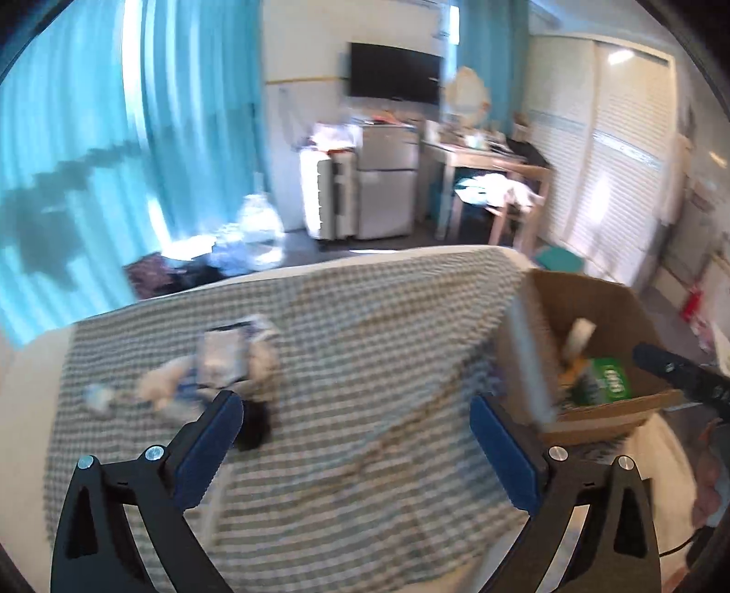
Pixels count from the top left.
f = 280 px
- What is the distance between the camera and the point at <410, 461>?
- 30.5 centimetres
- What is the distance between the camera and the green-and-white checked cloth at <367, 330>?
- 46.1 centimetres
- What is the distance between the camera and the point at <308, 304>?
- 49.6 centimetres
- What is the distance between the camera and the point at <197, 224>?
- 186.6 centimetres
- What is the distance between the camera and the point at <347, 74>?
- 147.8 centimetres
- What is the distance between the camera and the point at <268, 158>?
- 173.4 centimetres
